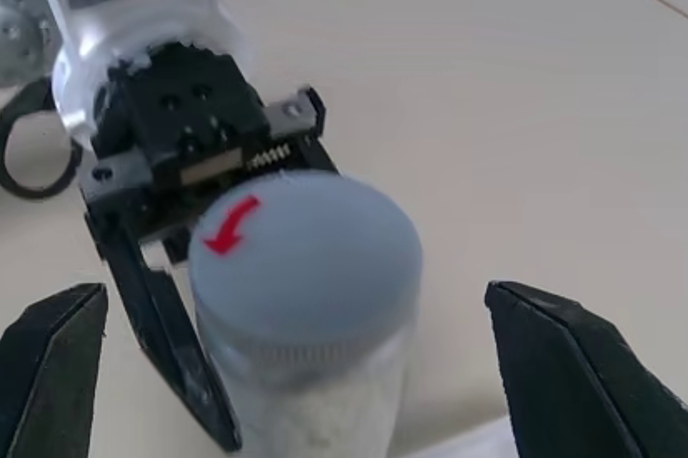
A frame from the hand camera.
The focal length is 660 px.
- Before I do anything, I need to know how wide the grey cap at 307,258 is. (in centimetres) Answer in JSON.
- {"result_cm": 5.2}
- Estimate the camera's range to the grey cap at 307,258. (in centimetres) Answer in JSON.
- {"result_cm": 15.0}
